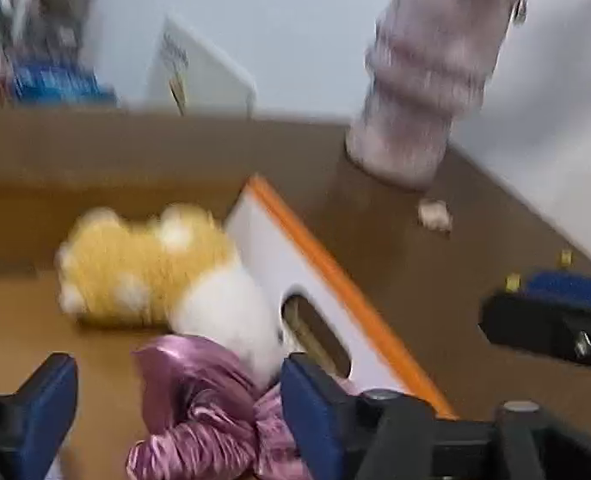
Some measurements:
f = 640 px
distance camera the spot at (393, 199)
63.9 cm
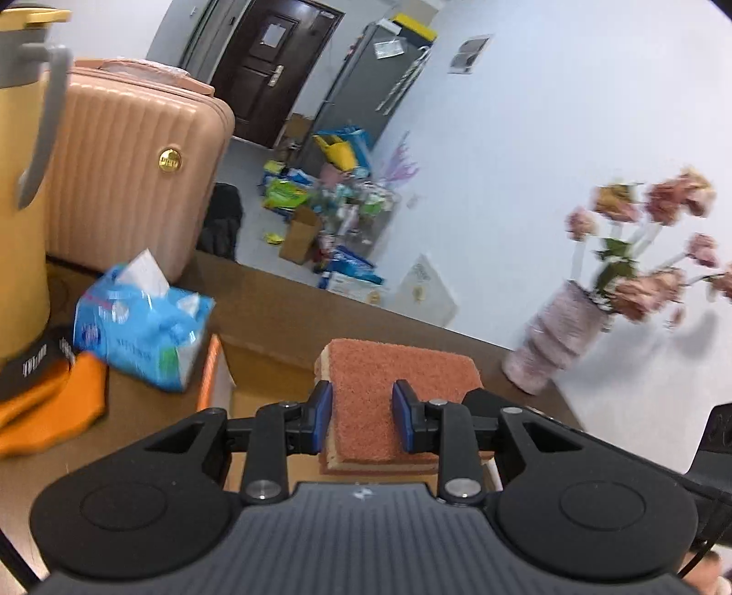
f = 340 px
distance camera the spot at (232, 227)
100.1 cm
